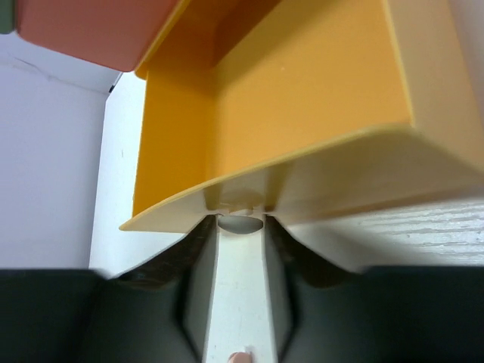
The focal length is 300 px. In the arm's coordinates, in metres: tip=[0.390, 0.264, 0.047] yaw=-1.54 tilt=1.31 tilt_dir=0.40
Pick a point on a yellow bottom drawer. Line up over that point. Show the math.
Yellow bottom drawer: pixel (302, 91)
Spot straight below the gripper: (239, 221)
Offset right in the picture ≈ 0.016 m
Offset up in the picture ≈ 0.079 m
Picture right, in the arm's axes = (cos(yaw), sin(yaw)) = (cos(-1.54), sin(-1.54)) = (0.031, -1.000)
Picture up, in the arm's axes = (-sin(yaw), cos(yaw)) = (1.000, 0.031)
Move = offset right * picture right + offset up * picture up = 0.016 * (0.031, -1.000) + 0.079 * (1.000, 0.031) = (0.079, -0.014) m
Goal = tip + move = (0.390, 0.264) + (0.079, -0.014) = (0.469, 0.250) m
Length of the move = sqrt(0.079^2 + (-0.014)^2) = 0.080 m
Already lined up (within 0.02 m)? 0.080 >= 0.02, so no
